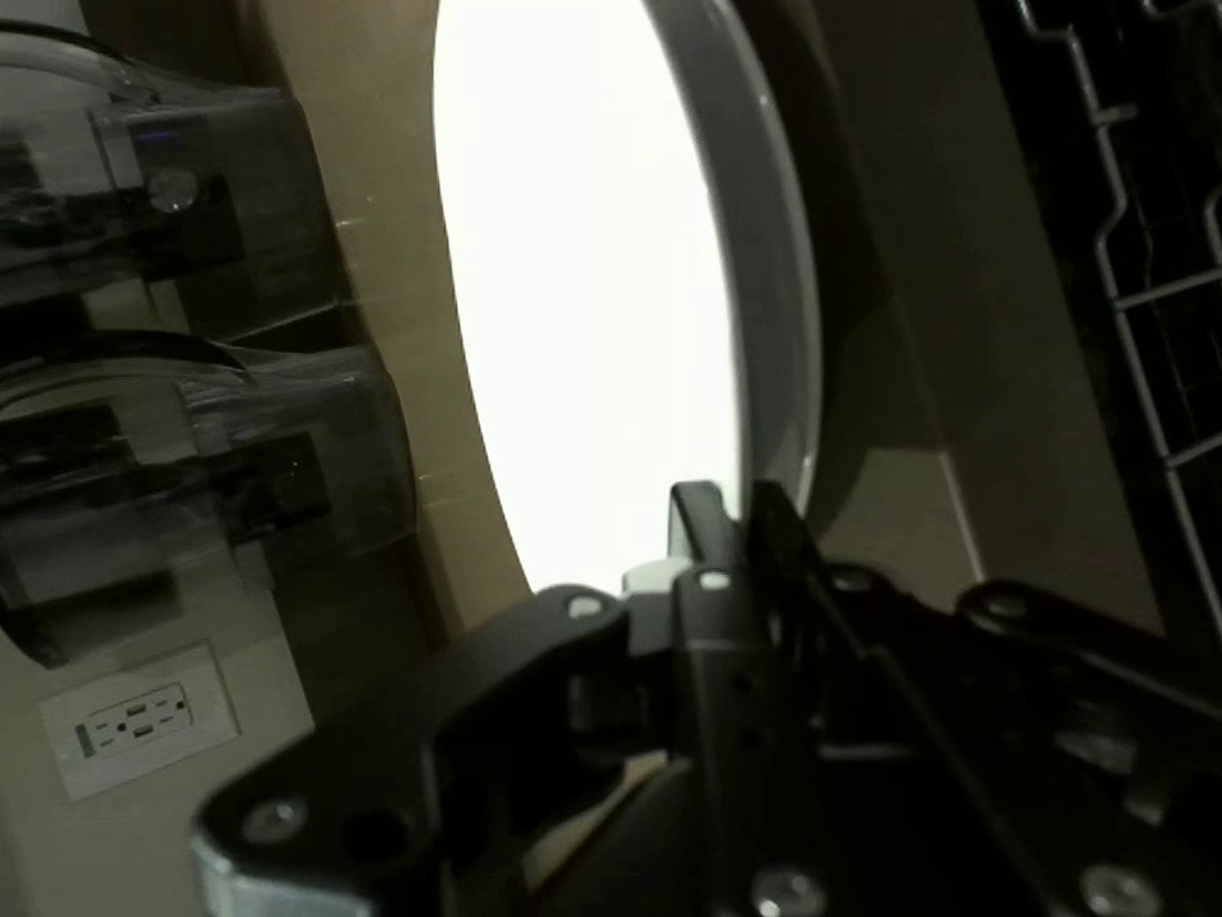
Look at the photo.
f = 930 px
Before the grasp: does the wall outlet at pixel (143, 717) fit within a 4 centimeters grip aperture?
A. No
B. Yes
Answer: A
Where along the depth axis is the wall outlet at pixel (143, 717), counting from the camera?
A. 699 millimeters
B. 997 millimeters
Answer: A
